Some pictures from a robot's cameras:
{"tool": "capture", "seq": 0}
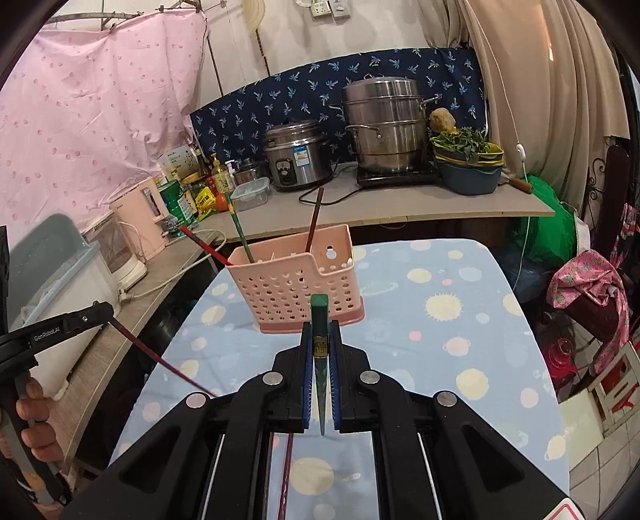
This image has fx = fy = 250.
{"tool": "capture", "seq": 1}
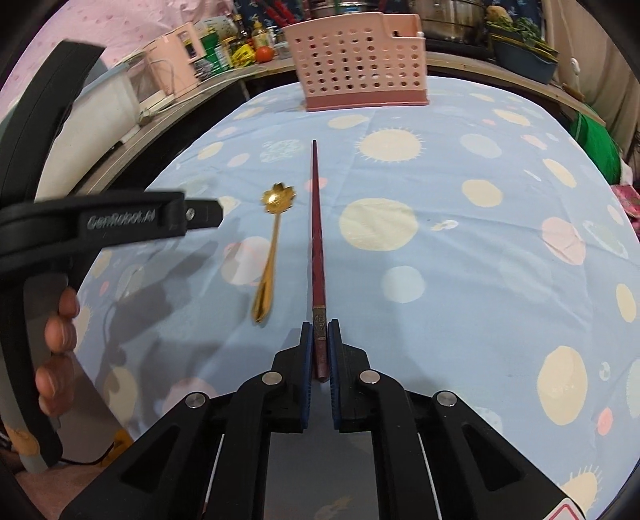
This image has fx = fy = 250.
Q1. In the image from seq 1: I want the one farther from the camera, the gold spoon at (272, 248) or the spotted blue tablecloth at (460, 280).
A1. the gold spoon

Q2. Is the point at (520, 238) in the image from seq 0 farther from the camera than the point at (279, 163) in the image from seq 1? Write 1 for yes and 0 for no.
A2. 1

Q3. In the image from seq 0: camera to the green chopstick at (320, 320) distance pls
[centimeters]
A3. 10 cm

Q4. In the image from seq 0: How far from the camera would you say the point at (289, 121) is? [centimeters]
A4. 94 cm

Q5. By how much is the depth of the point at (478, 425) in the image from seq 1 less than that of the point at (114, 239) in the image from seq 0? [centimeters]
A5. 58 cm

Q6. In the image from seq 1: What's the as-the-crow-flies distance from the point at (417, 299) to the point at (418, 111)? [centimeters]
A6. 27 cm

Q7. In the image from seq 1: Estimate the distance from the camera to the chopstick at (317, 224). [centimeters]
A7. 17 cm

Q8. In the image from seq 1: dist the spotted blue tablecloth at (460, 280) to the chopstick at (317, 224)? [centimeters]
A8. 10 cm

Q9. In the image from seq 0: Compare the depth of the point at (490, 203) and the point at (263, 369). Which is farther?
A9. the point at (490, 203)

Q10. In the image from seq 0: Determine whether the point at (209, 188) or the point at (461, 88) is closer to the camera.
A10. the point at (461, 88)

